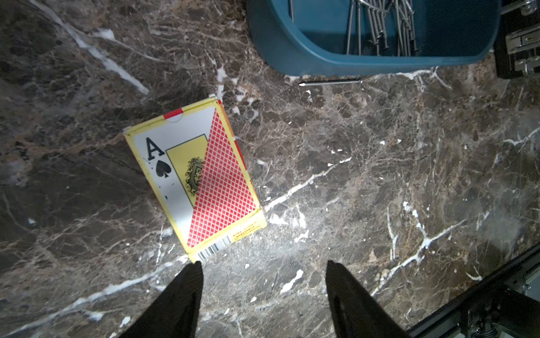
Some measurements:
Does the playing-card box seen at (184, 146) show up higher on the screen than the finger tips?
yes
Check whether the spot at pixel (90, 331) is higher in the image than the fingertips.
no
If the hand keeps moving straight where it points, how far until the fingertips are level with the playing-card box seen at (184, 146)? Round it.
6 cm
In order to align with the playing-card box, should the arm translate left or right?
left
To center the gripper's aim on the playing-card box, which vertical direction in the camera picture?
up
